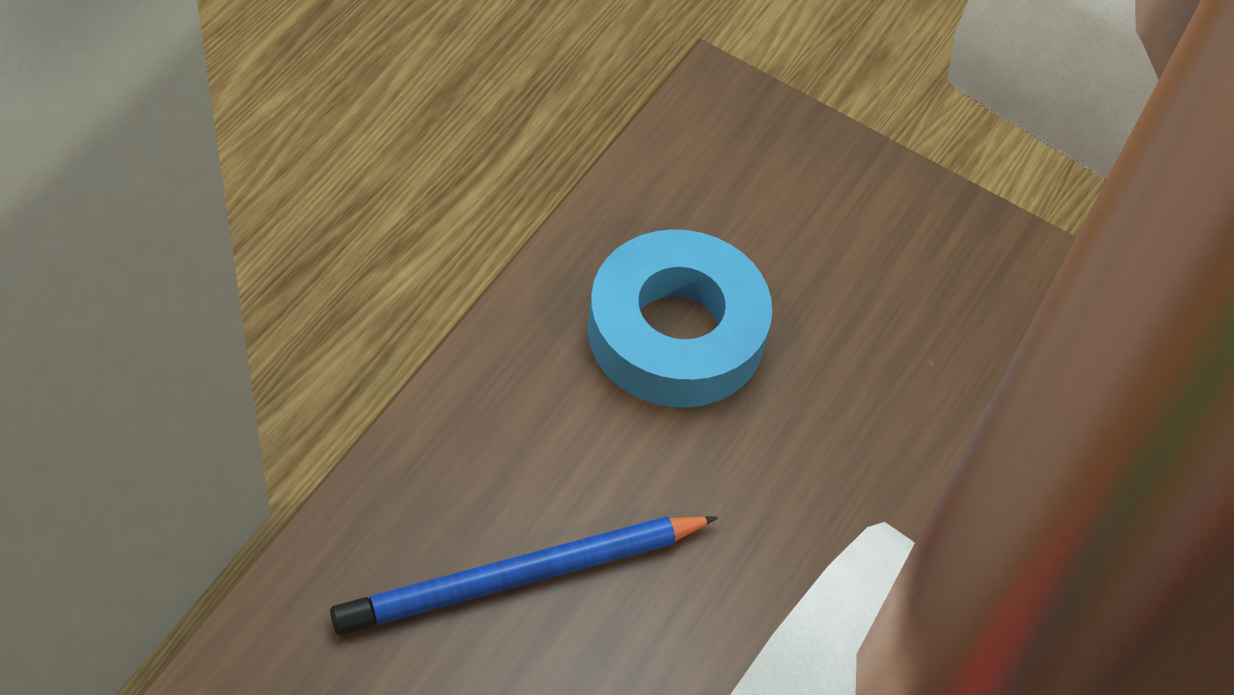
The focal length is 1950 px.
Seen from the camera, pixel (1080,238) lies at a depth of 34.9 cm.
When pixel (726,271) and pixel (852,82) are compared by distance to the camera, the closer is pixel (726,271).
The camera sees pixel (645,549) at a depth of 66.8 cm.
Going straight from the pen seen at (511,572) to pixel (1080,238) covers 34.1 cm.
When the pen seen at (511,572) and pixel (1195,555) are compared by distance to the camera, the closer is pixel (1195,555).
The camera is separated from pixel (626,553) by 66.6 cm.
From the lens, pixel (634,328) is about 70.2 cm away.
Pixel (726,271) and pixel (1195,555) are 38.6 cm apart.
